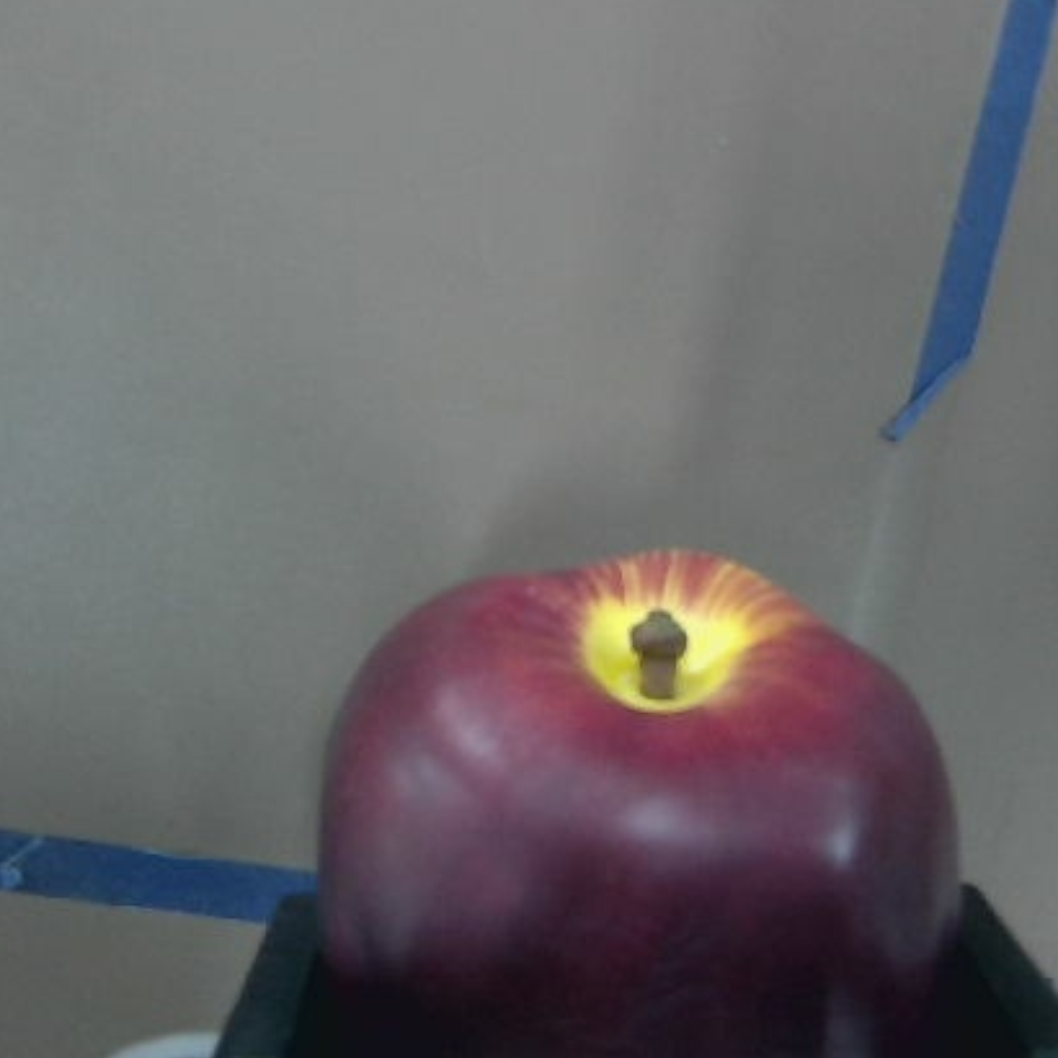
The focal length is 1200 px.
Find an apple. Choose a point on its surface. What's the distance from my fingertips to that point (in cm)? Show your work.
Where the fingertips would meet: at (623, 937), depth ≈ 16.0 cm
Apple: at (641, 876), depth ≈ 12.8 cm
Forward = object depth - fingertip depth = 12.8 - 16.0 = -3.2 cm
Right of the fingertips ≈ -0.1 cm
Down from the fingertips ≈ -1.8 cm
Total distance = √(forward² + right² + down²) = √((-3.2)² + (-0.1)² + (-1.8)²) = 3.7 cm
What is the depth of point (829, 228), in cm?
21.2
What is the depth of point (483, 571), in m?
0.205
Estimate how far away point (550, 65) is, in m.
0.201
